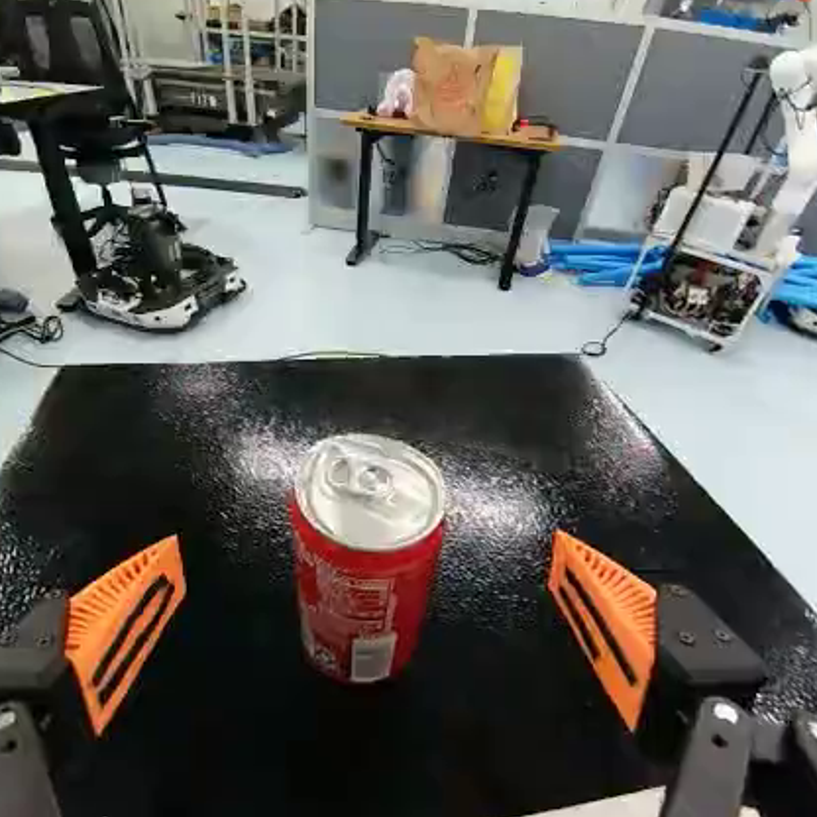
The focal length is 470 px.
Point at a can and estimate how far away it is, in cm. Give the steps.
Position in the image: (370, 605)
Edges: (293, 559), (438, 559)
Span in the image = 438 − 293 = 145 px
Real span ≈ 5.5 cm
Depth = focal length × real span / span in the image = 470 × 5.5 / 145 = 17.8 cm
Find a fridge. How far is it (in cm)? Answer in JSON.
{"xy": [230, 780], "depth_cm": 18.2}
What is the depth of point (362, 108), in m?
2.64
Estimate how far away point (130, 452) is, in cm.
30.9
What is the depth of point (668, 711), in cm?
11.2
